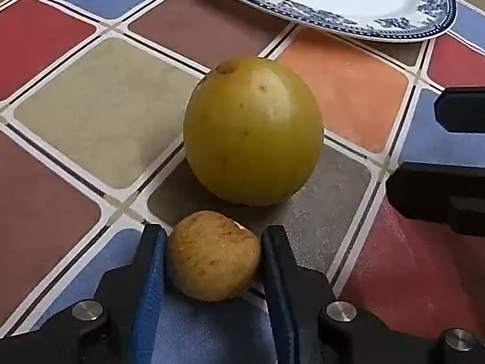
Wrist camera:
The distance between the lens and the green-yellow fruit at (251, 130) is 113 mm.
From the image, the width of the green-yellow fruit at (251, 130) is estimated at 44 mm.
The true width of the small speckled tan fruit at (212, 255) is 26 mm.
Looking through the camera, the small speckled tan fruit at (212, 255) is about 103 mm away.
